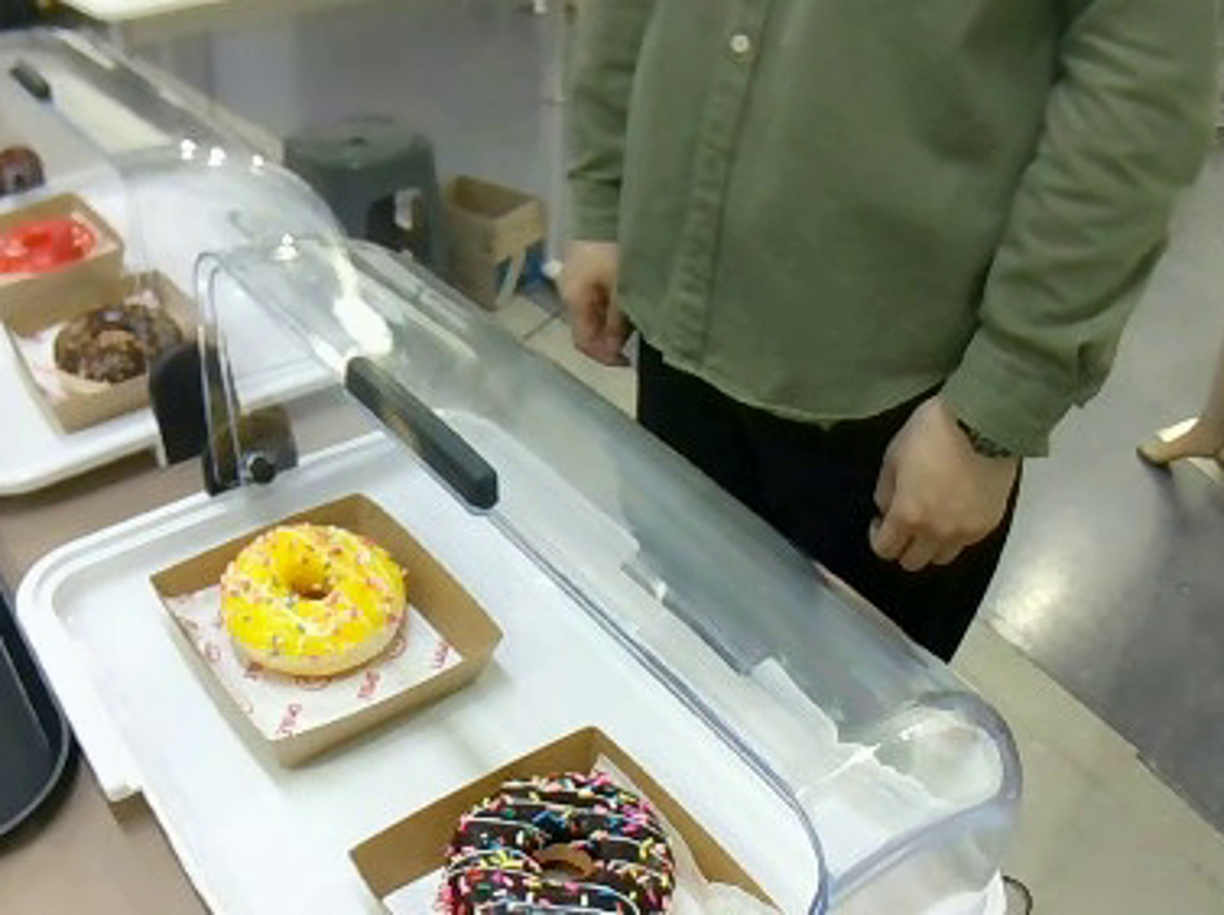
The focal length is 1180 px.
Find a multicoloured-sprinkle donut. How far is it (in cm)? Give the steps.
Pixel: (560, 880)
Edge pixels: (446, 874), (673, 874)
Size in pixels = 673 − 446 = 227 px
Actual size ≈ 9.1 cm
Depth = focal length × actual size / size in pixels = 1180 × 9.1 / 227 = 47.3 cm
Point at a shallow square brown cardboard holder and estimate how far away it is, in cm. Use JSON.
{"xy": [443, 598], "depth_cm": 59.5}
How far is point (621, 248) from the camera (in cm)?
78.8
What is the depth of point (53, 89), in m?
0.733
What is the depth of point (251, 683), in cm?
57.0
